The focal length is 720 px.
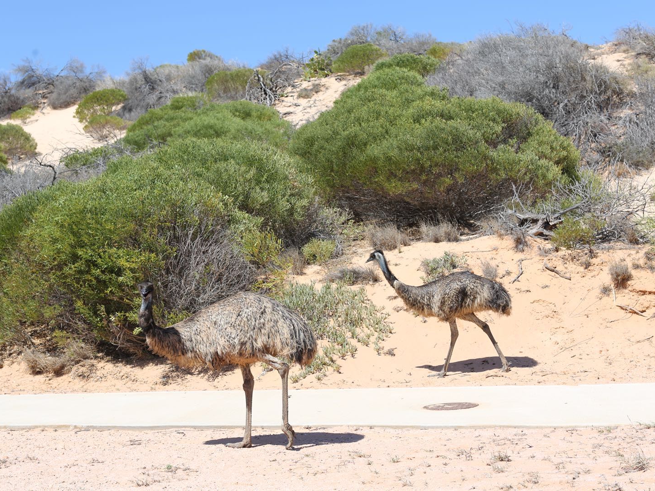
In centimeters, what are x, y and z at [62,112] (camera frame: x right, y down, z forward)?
(-1530, -767, 4184)

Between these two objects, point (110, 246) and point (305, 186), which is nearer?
point (110, 246)

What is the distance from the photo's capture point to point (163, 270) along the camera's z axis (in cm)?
1198

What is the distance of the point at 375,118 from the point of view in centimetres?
1795

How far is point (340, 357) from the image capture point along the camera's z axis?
38.3 ft

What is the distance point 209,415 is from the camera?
8.55 metres

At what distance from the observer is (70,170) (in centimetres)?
2001

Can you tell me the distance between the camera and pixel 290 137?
72.7ft

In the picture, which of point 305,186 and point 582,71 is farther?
point 582,71

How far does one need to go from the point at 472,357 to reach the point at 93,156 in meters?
14.9

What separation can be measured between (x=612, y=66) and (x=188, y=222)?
733 inches

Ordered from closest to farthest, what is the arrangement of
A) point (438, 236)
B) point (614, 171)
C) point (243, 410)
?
1. point (243, 410)
2. point (438, 236)
3. point (614, 171)

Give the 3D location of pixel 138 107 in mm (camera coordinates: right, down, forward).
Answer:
(-10126, -7356, 38613)

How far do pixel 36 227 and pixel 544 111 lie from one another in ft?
49.2

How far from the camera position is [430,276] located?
13.7 metres

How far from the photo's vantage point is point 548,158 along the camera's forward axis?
16882 millimetres

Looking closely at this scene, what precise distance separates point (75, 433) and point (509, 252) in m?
9.10

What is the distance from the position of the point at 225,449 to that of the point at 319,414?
5.52ft

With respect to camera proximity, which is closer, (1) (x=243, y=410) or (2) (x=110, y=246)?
(1) (x=243, y=410)

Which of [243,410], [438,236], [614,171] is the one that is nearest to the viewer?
[243,410]

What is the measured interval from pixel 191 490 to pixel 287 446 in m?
1.54

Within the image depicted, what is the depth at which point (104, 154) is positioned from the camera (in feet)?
72.3

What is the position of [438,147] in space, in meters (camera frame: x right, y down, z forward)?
(2.49, -2.19, 16.14)
